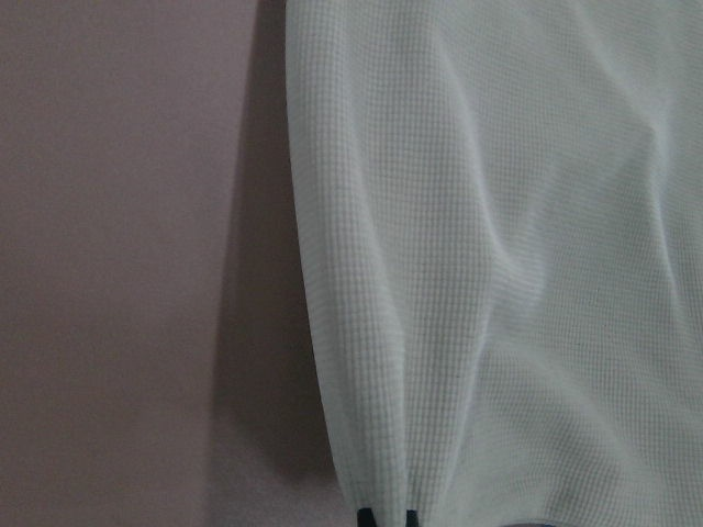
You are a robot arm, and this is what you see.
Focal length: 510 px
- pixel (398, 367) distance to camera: 6.0 in
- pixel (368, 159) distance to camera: 7.4 in
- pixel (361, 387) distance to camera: 5.7 in
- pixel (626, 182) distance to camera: 9.8 in
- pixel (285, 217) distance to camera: 7.1 in
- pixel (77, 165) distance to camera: 6.1 in
